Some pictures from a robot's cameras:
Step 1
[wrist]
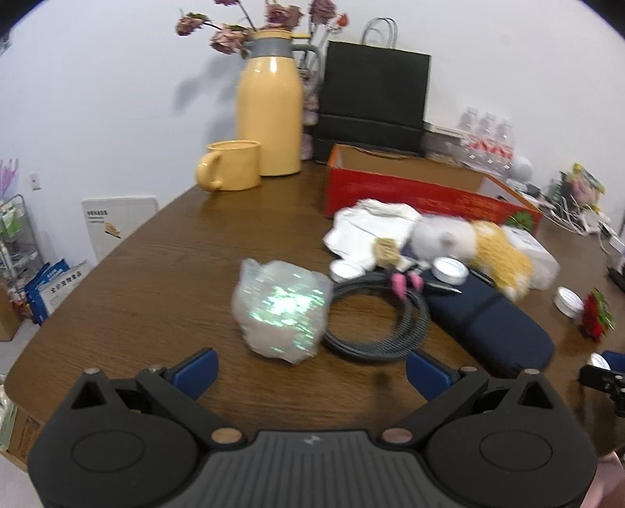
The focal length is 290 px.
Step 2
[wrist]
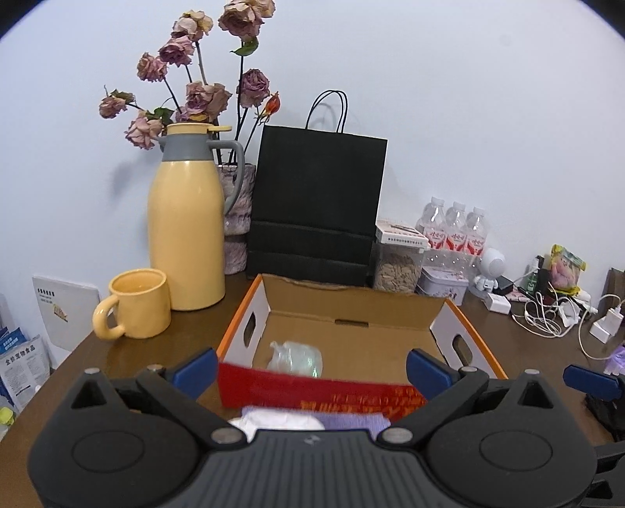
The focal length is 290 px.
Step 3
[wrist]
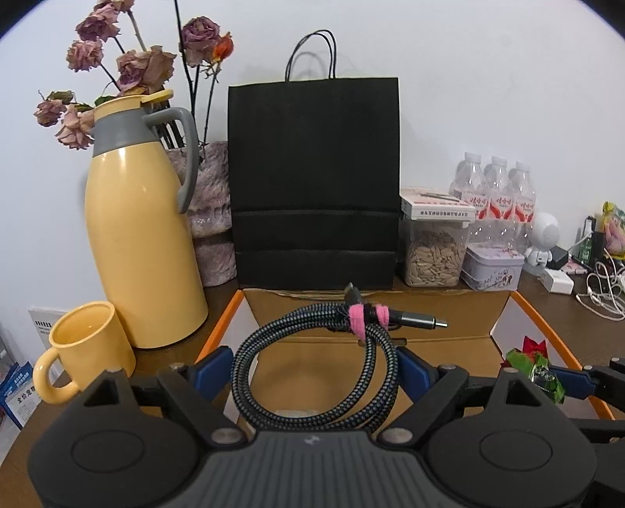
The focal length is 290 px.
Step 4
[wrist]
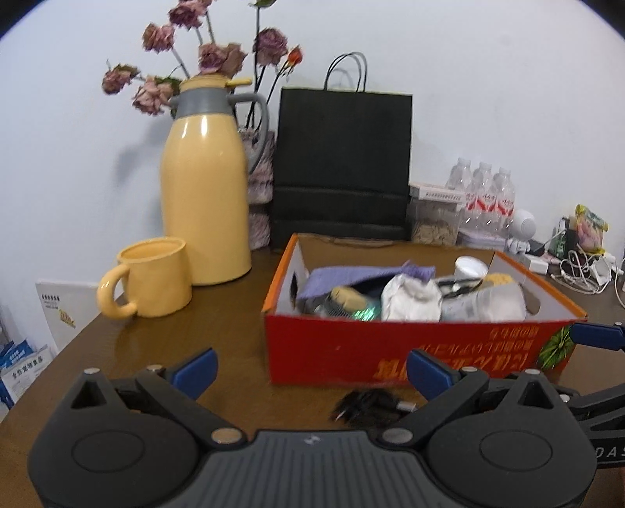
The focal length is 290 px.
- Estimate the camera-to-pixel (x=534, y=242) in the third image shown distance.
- ~48.4 centimetres.
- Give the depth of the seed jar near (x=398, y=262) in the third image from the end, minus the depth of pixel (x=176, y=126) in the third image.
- 23.5 centimetres.
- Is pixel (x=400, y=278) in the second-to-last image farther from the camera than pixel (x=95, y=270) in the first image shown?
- Yes.
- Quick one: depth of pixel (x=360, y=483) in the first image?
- ~4.5 centimetres.
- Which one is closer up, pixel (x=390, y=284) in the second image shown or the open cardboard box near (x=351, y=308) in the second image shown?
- The open cardboard box near (x=351, y=308) in the second image shown.
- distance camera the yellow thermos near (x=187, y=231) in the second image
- ~42.3 centimetres.
